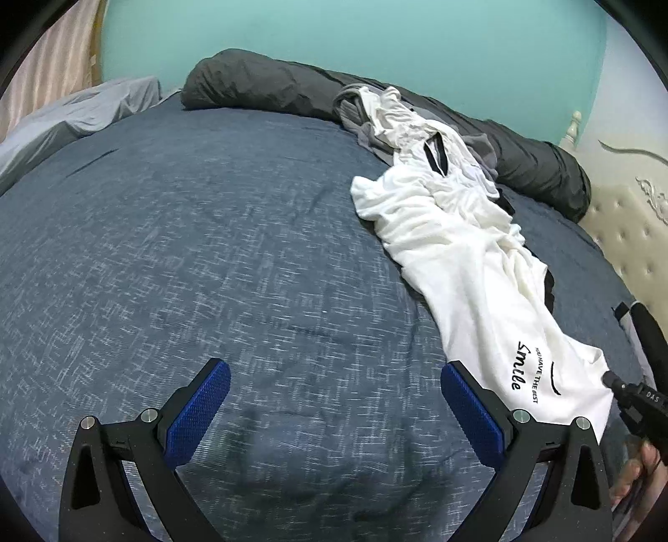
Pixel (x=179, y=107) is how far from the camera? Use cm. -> 66.3 cm
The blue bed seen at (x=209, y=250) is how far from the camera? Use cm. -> 23.2 cm
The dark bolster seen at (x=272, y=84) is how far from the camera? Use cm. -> 63.1 cm
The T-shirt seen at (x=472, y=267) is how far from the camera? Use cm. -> 22.3 cm
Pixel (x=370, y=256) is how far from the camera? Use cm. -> 28.6 cm
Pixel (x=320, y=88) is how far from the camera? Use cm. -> 66.2 cm
